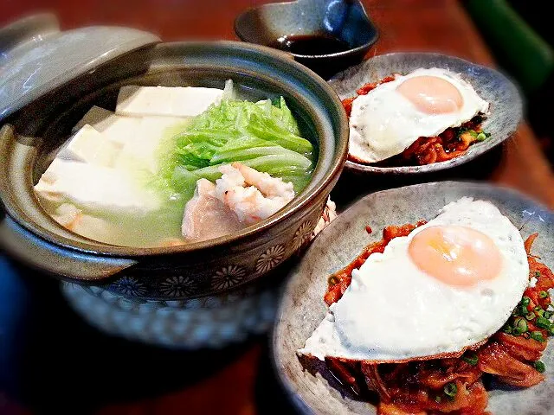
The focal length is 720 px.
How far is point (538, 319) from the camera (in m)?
0.37
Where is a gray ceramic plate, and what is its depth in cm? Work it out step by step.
Position in the image: (467, 70)
Endpoints: (331, 80), (521, 113)
Apparent size = √((521 − 331)² + (113 − 80)²) = 193 px
Actual size ≈ 14.3 cm
Depth = focal length × actual size ÷ apparent size = 720 × 14.3 ÷ 193 = 53.3 cm
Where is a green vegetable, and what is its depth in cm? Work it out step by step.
Position in the image: (236, 143)
Endpoints: (160, 156), (309, 141)
Apparent size = √((309 − 160)² + (156 − 141)²) = 150 px
Actual size ≈ 8.5 cm
Depth = focal length × actual size ÷ apparent size = 720 × 8.5 ÷ 150 = 40.8 cm
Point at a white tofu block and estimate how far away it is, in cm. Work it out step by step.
Position in the image: (95, 189)
Endpoints: (41, 178), (160, 202)
Apparent size = √((160 − 41)² + (202 − 178)²) = 121 px
Actual size ≈ 6.7 cm
Depth = focal length × actual size ÷ apparent size = 720 × 6.7 ÷ 121 = 39.9 cm
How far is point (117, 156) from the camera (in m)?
0.42
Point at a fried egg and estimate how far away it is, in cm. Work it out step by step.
Position in the image: (428, 290)
Endpoints: (302, 354), (520, 238)
Apparent size = √((520 − 302)² + (354 − 238)²) = 247 px
Actual size ≈ 12.5 cm
Depth = focal length × actual size ÷ apparent size = 720 × 12.5 ÷ 247 = 36.4 cm
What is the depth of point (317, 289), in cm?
38.6
